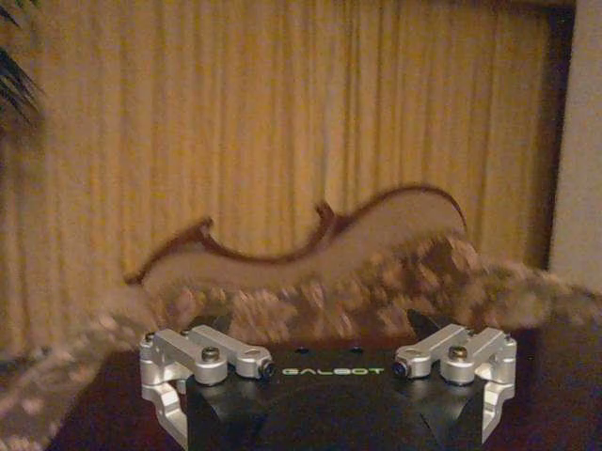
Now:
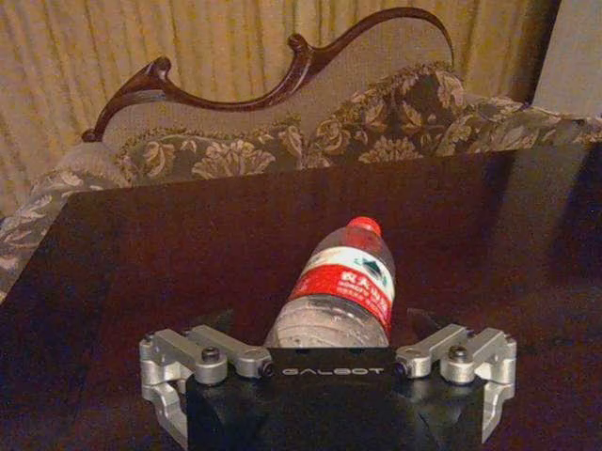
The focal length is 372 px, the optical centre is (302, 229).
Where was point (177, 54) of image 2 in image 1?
[219, 215]
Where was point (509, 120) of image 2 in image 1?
[521, 285]
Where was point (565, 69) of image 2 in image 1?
[576, 238]
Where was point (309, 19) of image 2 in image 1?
[336, 189]
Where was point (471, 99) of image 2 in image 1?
[484, 262]
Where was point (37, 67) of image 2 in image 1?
[103, 219]
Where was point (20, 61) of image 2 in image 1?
[91, 215]
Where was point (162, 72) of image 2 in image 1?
[204, 229]
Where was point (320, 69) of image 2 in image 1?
[343, 232]
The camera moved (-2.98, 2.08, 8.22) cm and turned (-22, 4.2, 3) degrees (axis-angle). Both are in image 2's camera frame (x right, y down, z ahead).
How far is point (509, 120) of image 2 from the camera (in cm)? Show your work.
Same point in image 1: (521, 285)
Lens distortion: small
With the camera's turn undone = (521, 285) rotated by (22, -4.2, -3) degrees = (489, 130)
Shift in x = 489 − 509 = -20 px
Pixels from centre = 489 − 302 = 187 px
Depth = (focal length × move right − pixels from centre × move ahead) ÷ shift = (372 × (-2.98) − 187 × 8.22) ÷ (-20) = (-1108.56 − 1537.14) ÷ (-20) = -2645.7 ÷ (-20) = 132.3 cm
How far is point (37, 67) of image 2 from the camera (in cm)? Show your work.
Same point in image 1: (103, 219)
Lens distortion: small
With the camera's turn undone = (103, 219) rotated by (22, -4.2, -3) degrees = (42, 76)
Shift in y = 76 − 67 = 9 px, too small to triangulate
Depth by eye ≈ 176.3 cm
